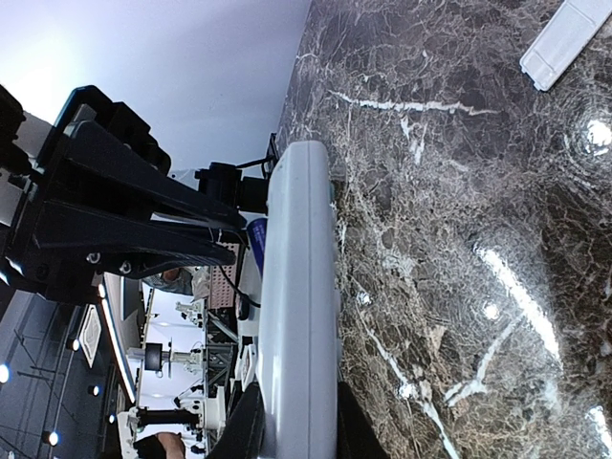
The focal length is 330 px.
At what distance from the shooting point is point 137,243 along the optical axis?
4.20 inches

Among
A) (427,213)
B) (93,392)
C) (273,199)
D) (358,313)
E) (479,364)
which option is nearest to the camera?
(273,199)

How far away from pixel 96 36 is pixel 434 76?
0.668 meters

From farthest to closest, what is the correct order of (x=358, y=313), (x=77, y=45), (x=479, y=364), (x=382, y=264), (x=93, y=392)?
(x=93, y=392) → (x=77, y=45) → (x=358, y=313) → (x=382, y=264) → (x=479, y=364)

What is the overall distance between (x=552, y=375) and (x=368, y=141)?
0.754ft

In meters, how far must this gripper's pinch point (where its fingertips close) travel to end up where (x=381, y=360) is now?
0.146

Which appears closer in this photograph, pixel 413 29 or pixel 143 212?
pixel 143 212

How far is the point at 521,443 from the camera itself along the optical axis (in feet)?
0.321

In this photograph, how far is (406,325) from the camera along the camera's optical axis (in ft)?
0.649

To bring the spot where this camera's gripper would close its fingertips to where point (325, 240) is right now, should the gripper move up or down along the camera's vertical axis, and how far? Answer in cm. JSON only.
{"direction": "up", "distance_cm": 4.9}

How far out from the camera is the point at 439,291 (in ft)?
0.567

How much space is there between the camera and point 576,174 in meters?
0.095

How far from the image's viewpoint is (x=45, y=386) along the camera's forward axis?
126.49 inches

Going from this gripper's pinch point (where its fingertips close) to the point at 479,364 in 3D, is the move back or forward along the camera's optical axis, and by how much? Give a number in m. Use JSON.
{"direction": "forward", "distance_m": 0.041}

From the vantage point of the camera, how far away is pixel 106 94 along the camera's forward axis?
0.590m

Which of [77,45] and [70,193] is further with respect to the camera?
[77,45]

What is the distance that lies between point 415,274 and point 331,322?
0.137 metres

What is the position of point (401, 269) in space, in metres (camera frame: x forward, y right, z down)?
(0.213, 0.071, 0.026)

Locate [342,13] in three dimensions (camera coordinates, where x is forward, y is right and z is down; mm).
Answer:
(356, 59, -279)

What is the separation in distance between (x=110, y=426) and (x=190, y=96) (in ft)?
18.549

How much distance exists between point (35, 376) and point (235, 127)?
4.684 m

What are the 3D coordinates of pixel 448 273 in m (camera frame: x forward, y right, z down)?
(0.168, 0.084, 0.024)

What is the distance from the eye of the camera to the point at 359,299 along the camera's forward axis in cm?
26.6

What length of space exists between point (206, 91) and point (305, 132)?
11.89 inches

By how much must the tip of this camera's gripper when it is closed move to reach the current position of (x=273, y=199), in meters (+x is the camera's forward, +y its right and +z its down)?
(0.018, -0.009, -0.063)

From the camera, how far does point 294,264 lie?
84mm

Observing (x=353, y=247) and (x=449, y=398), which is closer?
(x=449, y=398)
